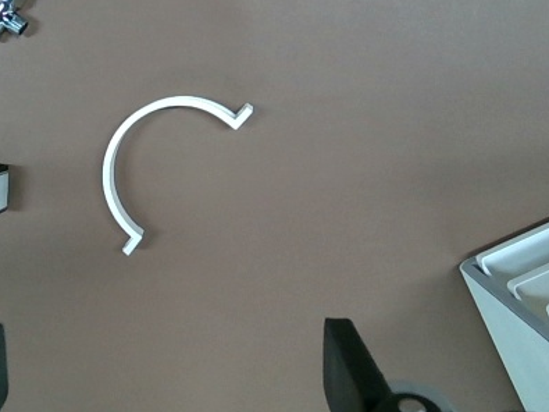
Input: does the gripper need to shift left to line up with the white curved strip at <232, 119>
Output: Nope
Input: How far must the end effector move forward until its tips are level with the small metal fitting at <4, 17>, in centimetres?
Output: 38.0 cm
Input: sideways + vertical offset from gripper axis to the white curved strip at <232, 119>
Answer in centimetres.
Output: 4.1 cm right, then 3.8 cm up
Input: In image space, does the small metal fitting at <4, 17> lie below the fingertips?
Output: Nope
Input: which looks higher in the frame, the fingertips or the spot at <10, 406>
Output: The fingertips
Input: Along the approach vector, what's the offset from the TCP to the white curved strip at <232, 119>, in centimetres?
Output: 38.1 cm
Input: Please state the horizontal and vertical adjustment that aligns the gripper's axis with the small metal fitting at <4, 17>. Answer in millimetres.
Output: 185 mm left, then 139 mm up
